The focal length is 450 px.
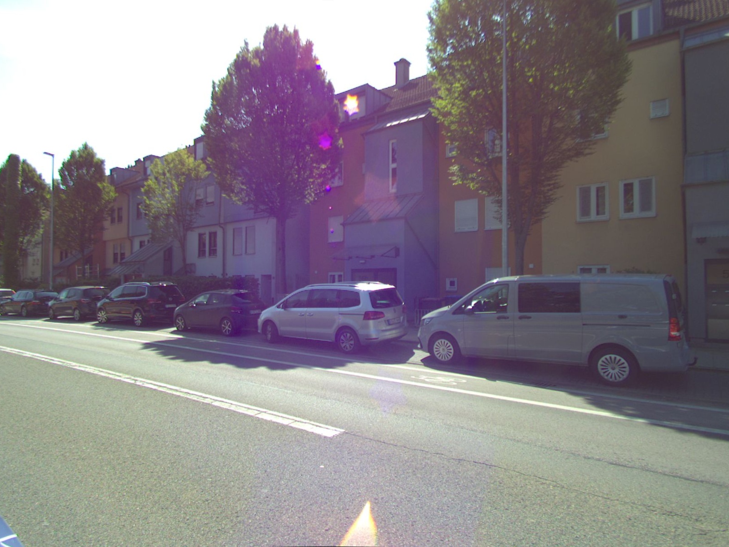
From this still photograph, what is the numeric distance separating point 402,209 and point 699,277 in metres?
9.28

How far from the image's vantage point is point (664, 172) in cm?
1481

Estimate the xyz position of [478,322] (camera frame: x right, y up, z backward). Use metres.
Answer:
(2.32, -0.98, -9.58)

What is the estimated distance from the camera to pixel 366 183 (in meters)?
21.4

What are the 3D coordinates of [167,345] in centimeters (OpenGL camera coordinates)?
(-523, -186, -1171)

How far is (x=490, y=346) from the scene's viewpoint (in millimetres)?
9476

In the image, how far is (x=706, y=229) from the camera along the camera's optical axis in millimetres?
12119

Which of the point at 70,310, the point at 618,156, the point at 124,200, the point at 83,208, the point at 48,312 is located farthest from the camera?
the point at 124,200

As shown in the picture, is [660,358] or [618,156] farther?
[618,156]

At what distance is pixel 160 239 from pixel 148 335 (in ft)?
31.3

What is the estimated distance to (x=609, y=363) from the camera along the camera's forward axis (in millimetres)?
8390

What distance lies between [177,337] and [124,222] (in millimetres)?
22729

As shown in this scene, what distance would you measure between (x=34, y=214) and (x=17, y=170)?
11.6ft

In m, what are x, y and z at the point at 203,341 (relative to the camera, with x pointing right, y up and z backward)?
(-4.99, -2.03, -13.75)

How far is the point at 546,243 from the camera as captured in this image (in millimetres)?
16730

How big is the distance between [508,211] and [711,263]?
5283 mm

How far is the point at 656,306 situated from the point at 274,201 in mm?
14990

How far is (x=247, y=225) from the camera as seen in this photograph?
25185 mm

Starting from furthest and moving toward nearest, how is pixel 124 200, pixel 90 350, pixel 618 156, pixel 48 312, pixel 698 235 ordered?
pixel 124 200
pixel 48 312
pixel 618 156
pixel 698 235
pixel 90 350

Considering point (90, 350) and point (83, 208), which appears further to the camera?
point (83, 208)

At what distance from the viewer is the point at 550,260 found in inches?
656

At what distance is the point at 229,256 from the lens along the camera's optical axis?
85.5 ft
